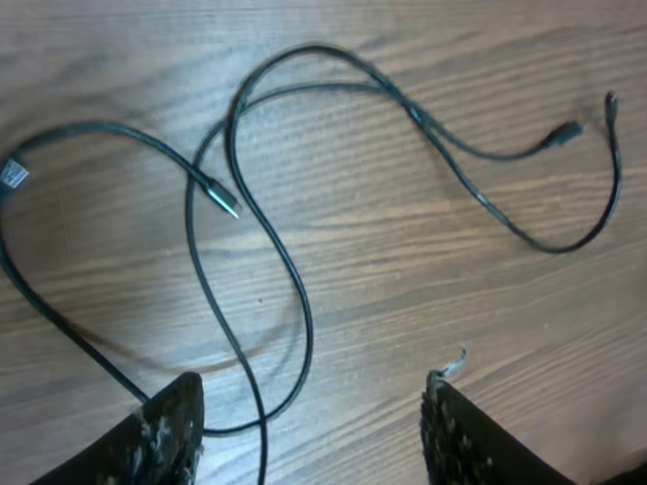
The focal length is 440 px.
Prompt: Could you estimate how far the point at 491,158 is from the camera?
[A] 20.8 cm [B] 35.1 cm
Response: [B]

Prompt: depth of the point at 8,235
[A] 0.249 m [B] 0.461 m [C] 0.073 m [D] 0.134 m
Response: [A]

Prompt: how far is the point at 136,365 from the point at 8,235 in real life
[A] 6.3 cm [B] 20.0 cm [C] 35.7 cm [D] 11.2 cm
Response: [D]

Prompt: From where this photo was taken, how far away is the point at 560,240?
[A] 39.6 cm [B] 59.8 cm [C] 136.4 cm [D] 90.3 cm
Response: [A]

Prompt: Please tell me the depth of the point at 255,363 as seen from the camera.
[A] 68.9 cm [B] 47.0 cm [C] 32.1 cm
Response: [C]

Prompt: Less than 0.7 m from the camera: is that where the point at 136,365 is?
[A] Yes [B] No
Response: [A]

